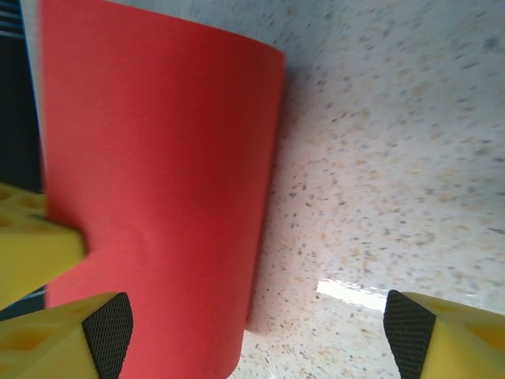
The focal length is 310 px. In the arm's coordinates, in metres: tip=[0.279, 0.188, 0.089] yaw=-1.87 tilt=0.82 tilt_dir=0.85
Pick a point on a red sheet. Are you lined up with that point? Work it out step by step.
Red sheet: pixel (162, 104)
Where the gripper would land if it went straight down: (375, 244)
Gap right in the image ~ -0.048 m
Gap up in the image ~ 0.064 m
Image right, in the arm's axes = (cos(yaw), sin(yaw)) = (cos(-1.87), sin(-1.87)) = (-0.295, -0.956)
Image up, in the arm's axes = (-sin(yaw), cos(yaw)) = (0.956, -0.295)
Move = gap right * image right + gap up * image up = -0.048 * (-0.295, -0.956) + 0.064 * (0.956, -0.295) = (0.075, 0.027) m
New position = tip + move = (0.279, 0.188) + (0.075, 0.027) = (0.354, 0.215) m
Length of the move = sqrt(0.075**2 + 0.027**2) = 0.080 m
Lined up (within 0.02 m)? 0.080 >= 0.02, so no
